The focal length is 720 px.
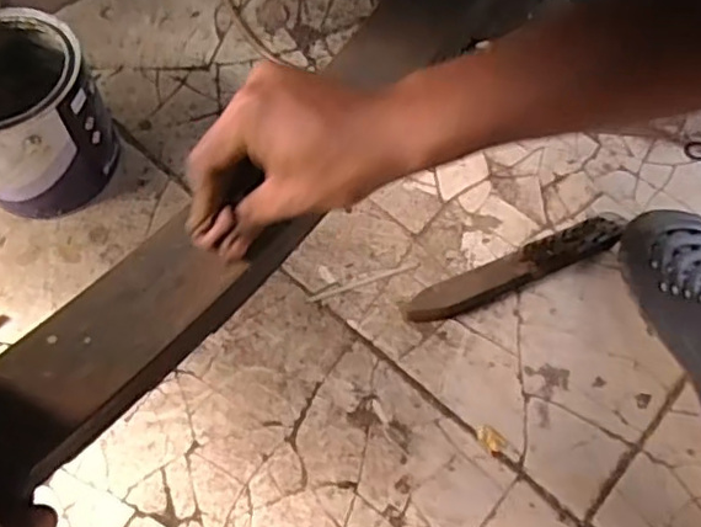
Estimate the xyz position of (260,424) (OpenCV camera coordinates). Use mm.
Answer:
(-82, 144, 663)

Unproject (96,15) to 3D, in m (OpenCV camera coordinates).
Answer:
(-0.318, -0.310, 0.866)

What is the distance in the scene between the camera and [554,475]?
645 mm

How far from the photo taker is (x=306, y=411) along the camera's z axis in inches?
26.40

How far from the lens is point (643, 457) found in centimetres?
65.0

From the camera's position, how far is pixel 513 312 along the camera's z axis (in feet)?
2.310

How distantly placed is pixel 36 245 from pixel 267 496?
34.5 centimetres

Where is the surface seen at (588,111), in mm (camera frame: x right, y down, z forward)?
(124, -80, 384)

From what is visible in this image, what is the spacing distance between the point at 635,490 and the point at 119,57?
698 mm

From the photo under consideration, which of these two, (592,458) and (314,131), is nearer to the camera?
(314,131)

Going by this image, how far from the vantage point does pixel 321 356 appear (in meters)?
0.688

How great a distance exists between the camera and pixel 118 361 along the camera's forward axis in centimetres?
39.2

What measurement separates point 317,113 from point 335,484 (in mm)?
379

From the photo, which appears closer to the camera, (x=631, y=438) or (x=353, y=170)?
(x=353, y=170)

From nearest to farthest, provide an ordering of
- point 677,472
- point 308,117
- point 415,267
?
point 308,117 < point 677,472 < point 415,267

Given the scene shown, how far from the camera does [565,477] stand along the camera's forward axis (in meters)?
0.645

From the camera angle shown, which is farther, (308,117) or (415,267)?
(415,267)

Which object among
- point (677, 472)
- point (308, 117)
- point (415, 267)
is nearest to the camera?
point (308, 117)

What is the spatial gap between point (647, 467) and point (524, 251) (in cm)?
21.0

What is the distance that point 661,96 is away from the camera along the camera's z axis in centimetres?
37.4

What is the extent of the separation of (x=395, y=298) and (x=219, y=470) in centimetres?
22.7

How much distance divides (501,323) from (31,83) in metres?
0.554

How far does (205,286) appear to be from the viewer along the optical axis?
42.5 centimetres
